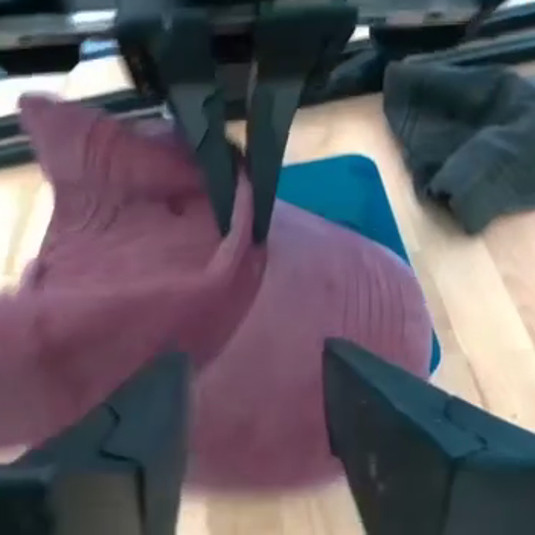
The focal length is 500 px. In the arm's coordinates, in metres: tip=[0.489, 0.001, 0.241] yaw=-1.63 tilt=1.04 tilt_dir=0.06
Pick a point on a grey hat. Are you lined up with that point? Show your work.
Grey hat: at (518, 144)
Where the gripper would land, going straight down: (277, 449)
Gap right in the image ≈ 0.198 m
Gap up in the image ≈ 0.255 m
Image right, in the arm's axes = (cos(yaw), sin(yaw)) = (cos(-1.63), sin(-1.63)) = (-0.059, -0.998)
Image up, in the arm's axes = (-sin(yaw), cos(yaw)) = (0.998, -0.059)
Move = gap right × image right + gap up × image up = 0.198 × (-0.059, -0.998) + 0.255 × (0.998, -0.059) = (0.243, -0.213) m
Target = tip + move = (0.489, 0.001) + (0.243, -0.213) = (0.732, -0.212) m
Distance to move = √(0.243² + (-0.213)²) = 0.323 m
Lined up (within 0.02 m)? 0.323 ≥ 0.02, so no
